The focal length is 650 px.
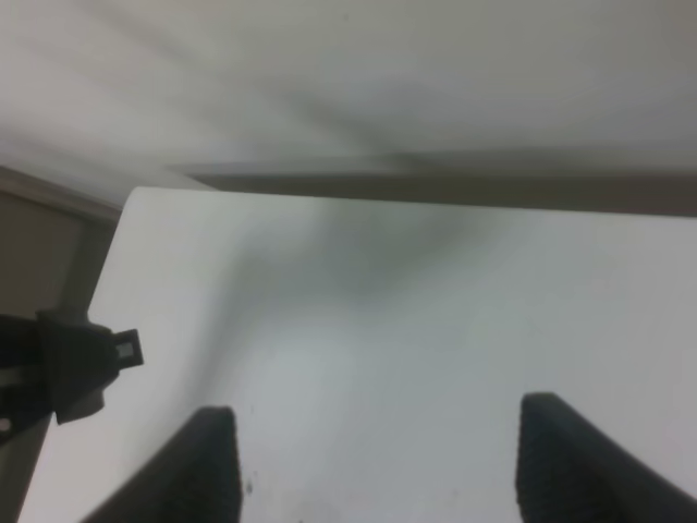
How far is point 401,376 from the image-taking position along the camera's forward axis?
1.173 feet

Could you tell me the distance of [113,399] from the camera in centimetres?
69.6

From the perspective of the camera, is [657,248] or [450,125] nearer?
[657,248]

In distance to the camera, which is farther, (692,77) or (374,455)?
(374,455)

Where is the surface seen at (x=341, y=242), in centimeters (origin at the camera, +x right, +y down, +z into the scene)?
(-0.3, -1.6, 44.3)

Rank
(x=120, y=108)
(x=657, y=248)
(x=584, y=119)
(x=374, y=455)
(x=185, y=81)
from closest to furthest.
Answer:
(x=657, y=248), (x=584, y=119), (x=374, y=455), (x=185, y=81), (x=120, y=108)

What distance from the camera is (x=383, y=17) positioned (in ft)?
0.859

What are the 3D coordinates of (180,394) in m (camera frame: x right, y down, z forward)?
(-0.144, 0.112, 0.570)

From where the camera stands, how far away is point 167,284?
2.218ft

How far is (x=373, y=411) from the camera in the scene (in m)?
0.367

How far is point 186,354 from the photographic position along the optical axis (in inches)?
23.08

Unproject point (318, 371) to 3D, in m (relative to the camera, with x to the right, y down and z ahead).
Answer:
(-0.018, 0.068, 0.420)

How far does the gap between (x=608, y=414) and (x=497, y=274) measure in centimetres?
9.0

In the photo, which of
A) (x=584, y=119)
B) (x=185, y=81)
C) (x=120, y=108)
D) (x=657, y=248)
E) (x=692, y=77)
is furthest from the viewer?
(x=120, y=108)

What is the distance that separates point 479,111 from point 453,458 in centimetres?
16.9

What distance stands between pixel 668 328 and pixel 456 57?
0.447 ft

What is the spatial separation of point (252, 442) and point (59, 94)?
1.137ft

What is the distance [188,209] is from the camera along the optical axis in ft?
2.258

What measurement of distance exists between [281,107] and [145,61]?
8.8 cm

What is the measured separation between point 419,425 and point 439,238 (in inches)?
4.05

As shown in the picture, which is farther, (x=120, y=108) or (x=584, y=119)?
(x=120, y=108)

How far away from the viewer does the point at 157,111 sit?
1.692 ft

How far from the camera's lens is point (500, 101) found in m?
0.308
